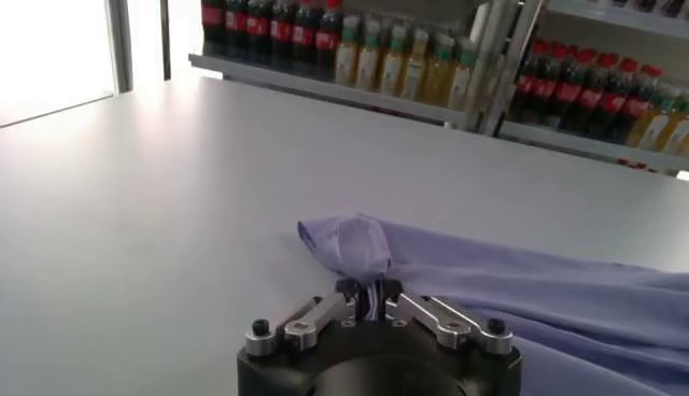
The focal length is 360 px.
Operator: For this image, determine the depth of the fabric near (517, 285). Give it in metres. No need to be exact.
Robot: It's 0.28 metres away.
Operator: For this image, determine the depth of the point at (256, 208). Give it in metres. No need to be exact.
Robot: It's 0.30 metres away.
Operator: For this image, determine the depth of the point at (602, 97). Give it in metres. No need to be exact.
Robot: It's 1.08 metres away.
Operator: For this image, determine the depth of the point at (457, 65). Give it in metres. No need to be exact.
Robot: It's 1.08 metres away.
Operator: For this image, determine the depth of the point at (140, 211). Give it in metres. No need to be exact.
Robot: It's 0.27 metres away.
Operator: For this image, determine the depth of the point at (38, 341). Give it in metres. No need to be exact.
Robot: It's 0.17 metres away.
